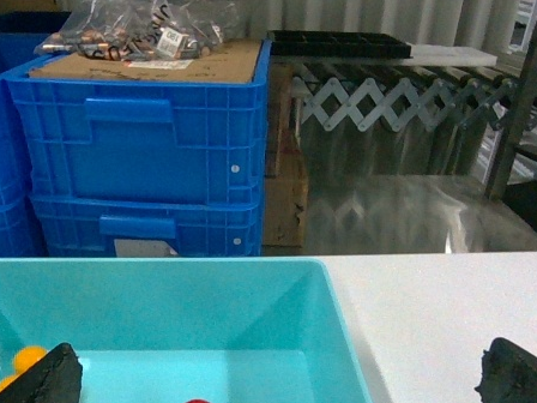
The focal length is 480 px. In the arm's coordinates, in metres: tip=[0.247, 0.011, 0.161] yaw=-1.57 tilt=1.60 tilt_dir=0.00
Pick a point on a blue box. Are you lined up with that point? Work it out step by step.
Blue box: at (246, 336)
Going straight down, the gripper lands: below the picture
Gap right in the picture ≈ 0.002 m
Gap up in the picture ≈ 0.276 m
Picture right, in the arm's axes = (cos(yaw), sin(yaw)) = (cos(-1.57), sin(-1.57)) = (0.001, -1.000)
Picture up, in the arm's axes = (-sin(yaw), cos(yaw)) = (1.000, 0.001)
Move = gap right × picture right + gap up × picture up = 0.002 × (0.001, -1.000) + 0.276 × (1.000, 0.001) = (0.276, -0.002) m
Goal = tip + move = (0.247, 0.011) + (0.276, -0.002) = (0.523, 0.009) m
Distance to move = √(0.276² + (-0.002)²) = 0.276 m
Lined up (within 0.02 m)? 0.276 ≥ 0.02, so no
